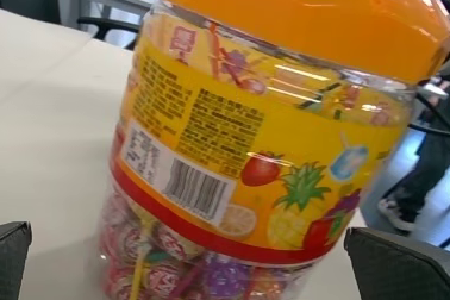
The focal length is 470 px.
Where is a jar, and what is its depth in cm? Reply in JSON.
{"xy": [279, 138], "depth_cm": 16.9}
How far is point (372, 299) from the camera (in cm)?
9.1
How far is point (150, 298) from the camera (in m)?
0.233
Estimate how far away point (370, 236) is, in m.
0.094
